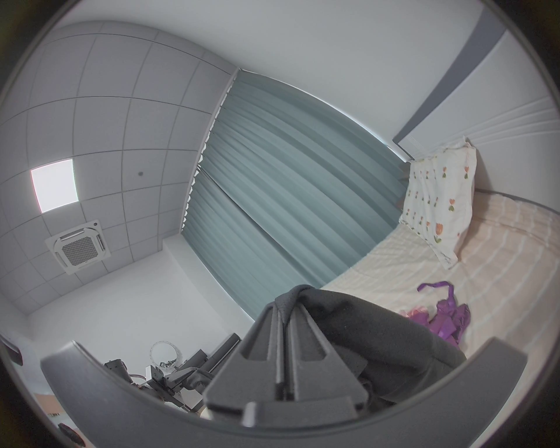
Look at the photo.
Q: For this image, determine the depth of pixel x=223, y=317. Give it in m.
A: 2.444 m
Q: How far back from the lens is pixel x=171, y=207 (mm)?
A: 2441 mm
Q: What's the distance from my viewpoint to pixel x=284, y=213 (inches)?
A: 68.9 in
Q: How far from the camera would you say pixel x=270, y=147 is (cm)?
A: 159.7 cm
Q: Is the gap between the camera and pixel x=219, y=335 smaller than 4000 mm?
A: yes
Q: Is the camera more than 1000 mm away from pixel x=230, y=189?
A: yes
